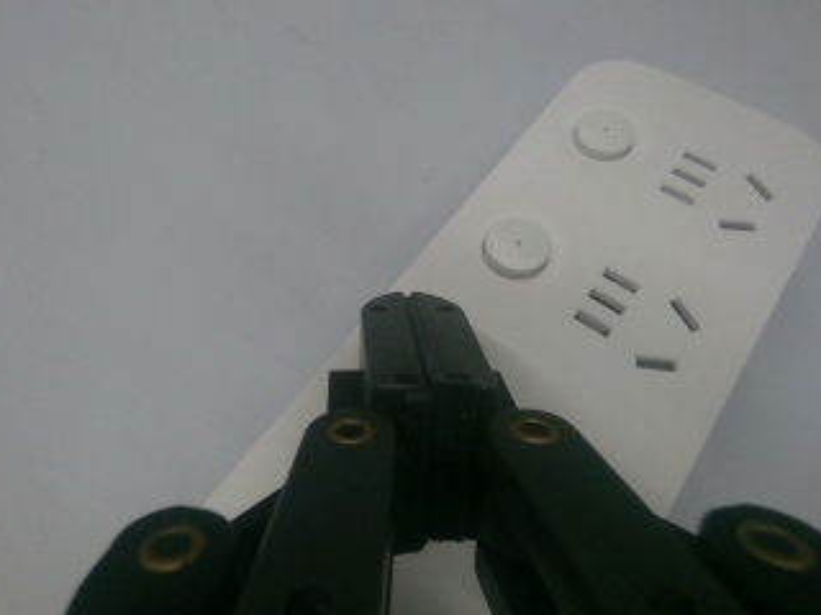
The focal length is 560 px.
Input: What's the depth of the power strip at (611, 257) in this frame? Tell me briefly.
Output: Depth: 0.122 m.
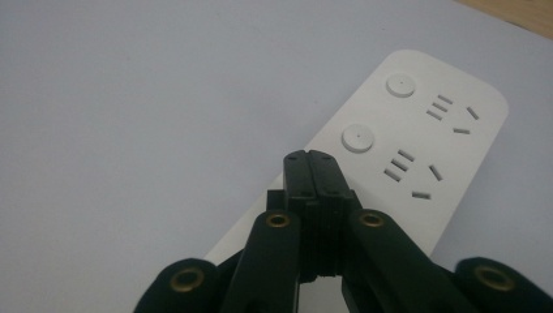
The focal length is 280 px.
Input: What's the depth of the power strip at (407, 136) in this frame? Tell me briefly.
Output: Depth: 0.134 m.
